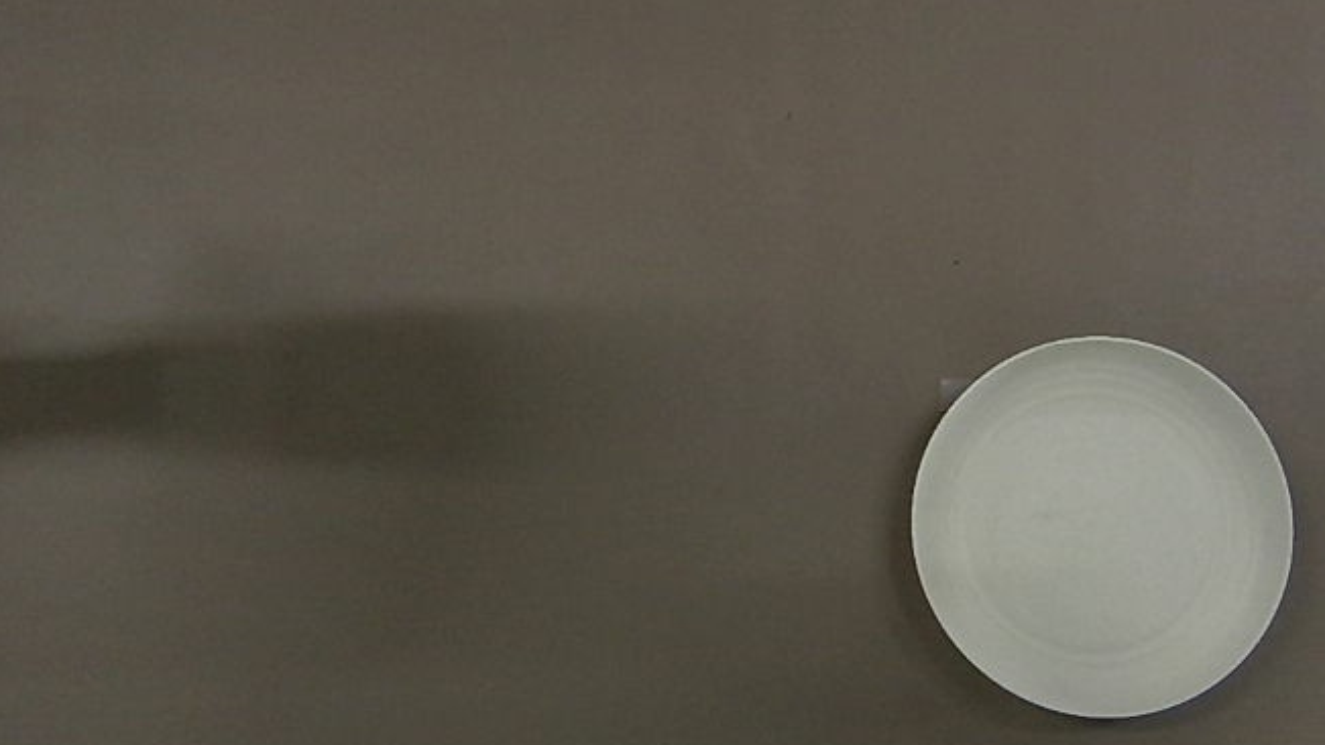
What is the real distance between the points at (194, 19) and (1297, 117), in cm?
70.1
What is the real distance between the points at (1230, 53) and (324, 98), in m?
0.57
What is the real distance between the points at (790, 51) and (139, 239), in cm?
42.5
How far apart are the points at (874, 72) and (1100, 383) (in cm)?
24.2
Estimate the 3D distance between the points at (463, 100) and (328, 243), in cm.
12.4
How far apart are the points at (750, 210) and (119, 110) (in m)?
0.40
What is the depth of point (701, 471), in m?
0.85
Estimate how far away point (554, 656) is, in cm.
84.3
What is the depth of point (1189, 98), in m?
0.88
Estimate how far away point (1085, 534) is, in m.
0.84
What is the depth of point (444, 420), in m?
0.86
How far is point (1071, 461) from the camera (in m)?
0.85
